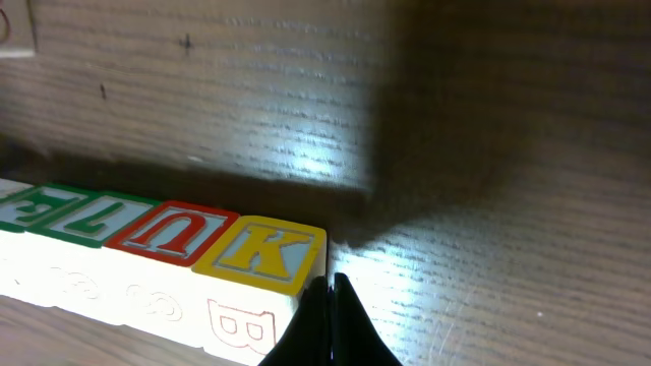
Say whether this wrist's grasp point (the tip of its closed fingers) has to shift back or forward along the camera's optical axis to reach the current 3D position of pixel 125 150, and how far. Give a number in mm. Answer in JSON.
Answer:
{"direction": "forward", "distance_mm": 20}

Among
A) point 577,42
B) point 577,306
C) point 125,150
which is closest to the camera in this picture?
point 577,42

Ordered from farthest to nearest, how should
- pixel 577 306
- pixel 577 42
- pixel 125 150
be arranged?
pixel 125 150 → pixel 577 306 → pixel 577 42

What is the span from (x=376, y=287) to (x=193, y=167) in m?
0.073

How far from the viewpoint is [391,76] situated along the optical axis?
0.083m

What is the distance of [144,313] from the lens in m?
0.098

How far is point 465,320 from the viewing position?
0.345 feet

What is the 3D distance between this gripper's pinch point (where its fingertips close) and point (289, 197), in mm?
33

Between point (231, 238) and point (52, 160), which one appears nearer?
point (231, 238)

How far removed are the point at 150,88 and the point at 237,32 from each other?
36 mm

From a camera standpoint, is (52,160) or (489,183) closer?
(489,183)

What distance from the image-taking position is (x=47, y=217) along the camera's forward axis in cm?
10.5

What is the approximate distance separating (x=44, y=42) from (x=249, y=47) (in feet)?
0.242

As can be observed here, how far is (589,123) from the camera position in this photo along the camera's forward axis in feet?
0.249

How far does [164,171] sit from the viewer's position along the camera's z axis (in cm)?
11.4

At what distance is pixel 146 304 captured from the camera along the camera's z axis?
96 millimetres

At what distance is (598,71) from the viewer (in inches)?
2.82

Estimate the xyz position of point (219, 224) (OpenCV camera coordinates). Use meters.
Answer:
(-0.033, 0.014, 0.105)

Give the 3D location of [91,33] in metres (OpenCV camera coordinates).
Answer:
(-0.072, -0.046, 0.101)

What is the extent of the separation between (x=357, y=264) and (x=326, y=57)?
0.211 feet

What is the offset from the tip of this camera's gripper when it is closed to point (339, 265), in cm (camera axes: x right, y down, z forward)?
(0.6, -0.7, 1.5)

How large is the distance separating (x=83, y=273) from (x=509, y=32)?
13.2 centimetres

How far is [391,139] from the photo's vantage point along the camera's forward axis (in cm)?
8.9

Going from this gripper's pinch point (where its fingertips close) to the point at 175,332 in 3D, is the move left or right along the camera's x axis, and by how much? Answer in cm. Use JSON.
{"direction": "left", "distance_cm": 4.4}

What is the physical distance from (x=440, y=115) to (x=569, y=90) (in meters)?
0.028

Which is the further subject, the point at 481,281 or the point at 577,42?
the point at 481,281

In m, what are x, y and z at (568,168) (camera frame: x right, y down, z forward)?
(0.060, -0.003, 0.081)
